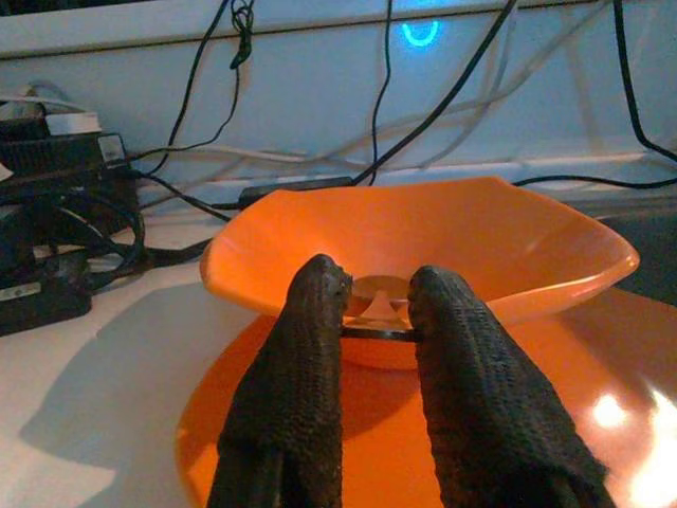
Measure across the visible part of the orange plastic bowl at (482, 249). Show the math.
Real size ≈ 18.9 cm
Edge pixels: (214, 239), (637, 256)
Size in the image = √((637 - 214)² + (256 - 239)²) = 423 px
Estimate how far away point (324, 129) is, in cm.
49.9
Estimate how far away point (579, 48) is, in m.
0.458
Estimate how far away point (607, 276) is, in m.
0.144
